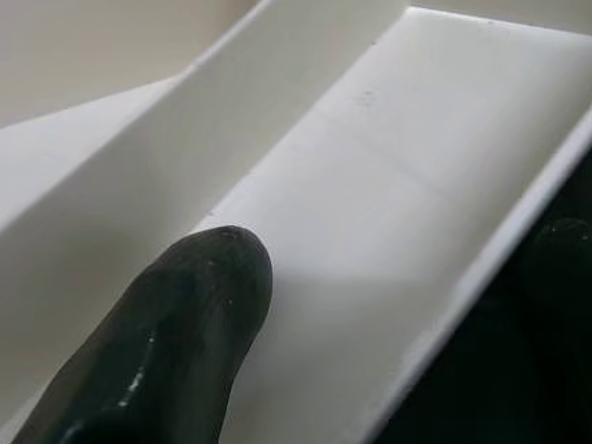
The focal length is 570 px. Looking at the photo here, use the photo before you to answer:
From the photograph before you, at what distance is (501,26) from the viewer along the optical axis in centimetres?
14.0

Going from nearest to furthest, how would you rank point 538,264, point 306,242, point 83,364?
point 83,364
point 538,264
point 306,242

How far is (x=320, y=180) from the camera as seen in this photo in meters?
0.128

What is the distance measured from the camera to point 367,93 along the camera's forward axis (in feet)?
0.456

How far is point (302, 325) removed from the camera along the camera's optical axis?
108mm

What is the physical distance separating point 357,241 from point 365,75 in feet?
0.160

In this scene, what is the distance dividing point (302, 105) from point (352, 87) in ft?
0.048

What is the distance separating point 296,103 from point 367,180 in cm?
2.7

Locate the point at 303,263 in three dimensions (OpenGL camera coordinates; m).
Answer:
(0.002, -0.009, -0.116)

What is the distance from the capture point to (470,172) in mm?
116

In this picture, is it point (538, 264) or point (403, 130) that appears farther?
point (403, 130)

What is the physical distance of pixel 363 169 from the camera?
0.418ft

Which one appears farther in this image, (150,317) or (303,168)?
(303,168)

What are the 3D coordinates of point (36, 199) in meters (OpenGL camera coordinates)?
(-0.040, 0.003, -0.090)

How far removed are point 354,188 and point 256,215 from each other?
23 mm

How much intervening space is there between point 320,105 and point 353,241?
0.132ft

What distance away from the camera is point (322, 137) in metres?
0.135

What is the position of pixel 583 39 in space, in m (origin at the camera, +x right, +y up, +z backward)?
(0.071, 0.045, -0.130)

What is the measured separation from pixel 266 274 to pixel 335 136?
0.178 feet

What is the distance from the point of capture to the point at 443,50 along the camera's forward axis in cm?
14.0

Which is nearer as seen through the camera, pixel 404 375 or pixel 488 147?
pixel 404 375

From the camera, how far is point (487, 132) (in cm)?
12.4

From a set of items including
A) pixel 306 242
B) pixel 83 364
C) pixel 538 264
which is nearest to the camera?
pixel 83 364
